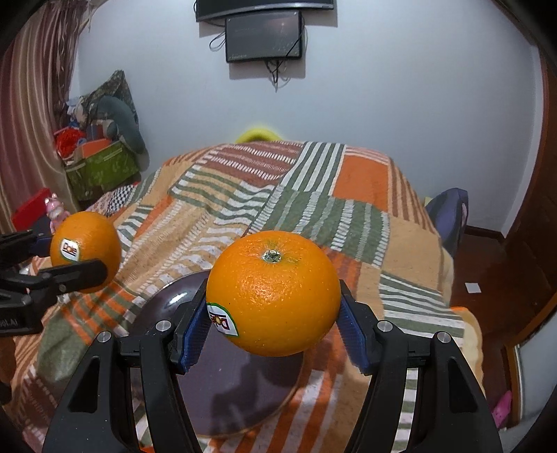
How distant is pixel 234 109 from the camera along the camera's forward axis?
1.077m

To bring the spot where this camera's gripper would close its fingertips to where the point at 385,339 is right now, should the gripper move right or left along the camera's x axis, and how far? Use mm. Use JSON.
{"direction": "right", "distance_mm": 39}

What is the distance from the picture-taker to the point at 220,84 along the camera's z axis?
98.9cm

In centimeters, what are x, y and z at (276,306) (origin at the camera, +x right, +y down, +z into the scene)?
(0.2, 2.6, 7.3)

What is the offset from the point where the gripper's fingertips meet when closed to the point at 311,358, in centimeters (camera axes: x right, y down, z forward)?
(3.7, 8.6, 5.0)

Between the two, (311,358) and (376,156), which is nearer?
(311,358)

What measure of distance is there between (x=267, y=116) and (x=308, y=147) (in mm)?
719

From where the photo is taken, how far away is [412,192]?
42.6 centimetres

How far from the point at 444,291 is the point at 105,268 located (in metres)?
0.480

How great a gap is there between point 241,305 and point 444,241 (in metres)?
1.288

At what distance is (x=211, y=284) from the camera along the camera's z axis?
87 millimetres

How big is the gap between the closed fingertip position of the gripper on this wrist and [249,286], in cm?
5.5

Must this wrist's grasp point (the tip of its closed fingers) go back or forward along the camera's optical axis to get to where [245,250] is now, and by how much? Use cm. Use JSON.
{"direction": "back", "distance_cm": 3.7}

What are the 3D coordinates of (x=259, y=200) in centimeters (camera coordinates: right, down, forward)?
(-2.3, -5.4, 38.2)

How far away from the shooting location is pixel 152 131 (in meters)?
1.224

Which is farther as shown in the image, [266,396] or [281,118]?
[281,118]

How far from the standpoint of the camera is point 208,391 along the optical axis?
15.5cm

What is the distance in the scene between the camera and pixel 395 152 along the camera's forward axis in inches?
40.62

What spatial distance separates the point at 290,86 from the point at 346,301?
116.6 cm

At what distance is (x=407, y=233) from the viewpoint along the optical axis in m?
0.317

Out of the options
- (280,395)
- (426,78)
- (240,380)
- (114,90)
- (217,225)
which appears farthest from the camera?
(114,90)

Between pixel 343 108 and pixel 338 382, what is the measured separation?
1.168m

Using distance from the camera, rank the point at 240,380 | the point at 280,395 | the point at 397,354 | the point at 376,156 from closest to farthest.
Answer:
the point at 397,354, the point at 280,395, the point at 240,380, the point at 376,156

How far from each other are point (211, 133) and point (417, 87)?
1241 mm

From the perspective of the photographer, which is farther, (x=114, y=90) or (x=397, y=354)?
(x=114, y=90)

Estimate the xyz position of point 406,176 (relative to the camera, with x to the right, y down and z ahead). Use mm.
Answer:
(816, -331, 1096)

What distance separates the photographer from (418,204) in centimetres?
40.3
